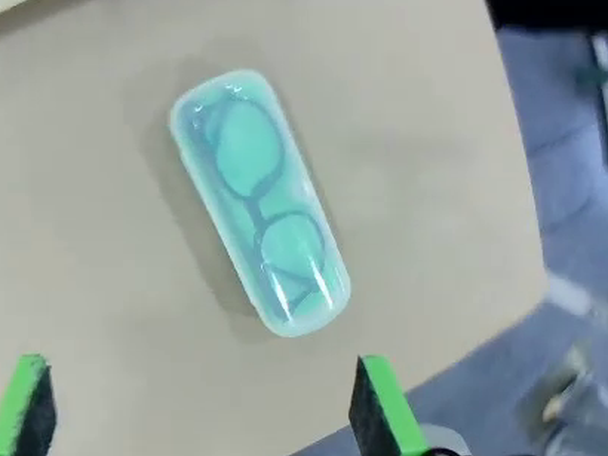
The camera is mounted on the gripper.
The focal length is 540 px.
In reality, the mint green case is 6.1 cm wide.
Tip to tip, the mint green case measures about 15.8 cm.
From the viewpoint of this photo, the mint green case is 29.0 cm away.
